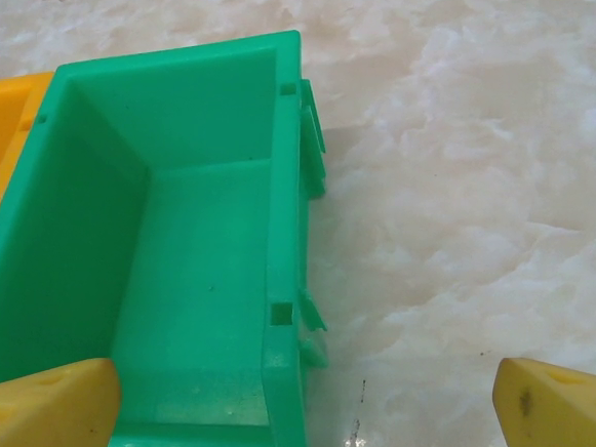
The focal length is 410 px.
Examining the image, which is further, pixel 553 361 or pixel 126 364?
pixel 126 364

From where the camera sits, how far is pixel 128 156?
0.229 m

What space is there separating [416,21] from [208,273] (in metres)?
0.215

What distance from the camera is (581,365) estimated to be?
0.161m

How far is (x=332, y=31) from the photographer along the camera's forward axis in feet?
0.931

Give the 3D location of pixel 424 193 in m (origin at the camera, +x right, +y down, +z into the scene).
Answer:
(0.067, -0.016, 0.212)

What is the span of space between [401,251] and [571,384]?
12.7cm

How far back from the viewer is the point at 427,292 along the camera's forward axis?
0.188 m

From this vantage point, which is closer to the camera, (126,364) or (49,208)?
(49,208)

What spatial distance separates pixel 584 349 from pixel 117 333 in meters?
0.217

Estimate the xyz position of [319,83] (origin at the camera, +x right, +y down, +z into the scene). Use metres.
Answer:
(0.014, -0.091, 0.263)

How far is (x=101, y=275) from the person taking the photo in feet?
0.657

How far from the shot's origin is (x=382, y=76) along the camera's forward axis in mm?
255

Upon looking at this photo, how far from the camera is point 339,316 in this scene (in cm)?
19.2

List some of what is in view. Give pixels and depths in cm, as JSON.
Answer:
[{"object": "green bin", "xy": [182, 284], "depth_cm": 21.4}]

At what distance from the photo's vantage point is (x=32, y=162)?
16.8 cm

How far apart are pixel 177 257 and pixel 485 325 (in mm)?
158

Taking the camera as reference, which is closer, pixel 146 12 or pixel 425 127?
pixel 425 127
